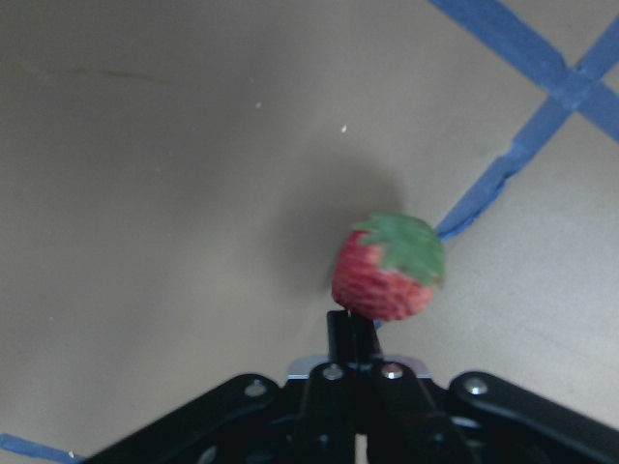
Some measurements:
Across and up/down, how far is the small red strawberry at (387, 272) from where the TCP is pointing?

right by 1.0 cm / up by 3.1 cm

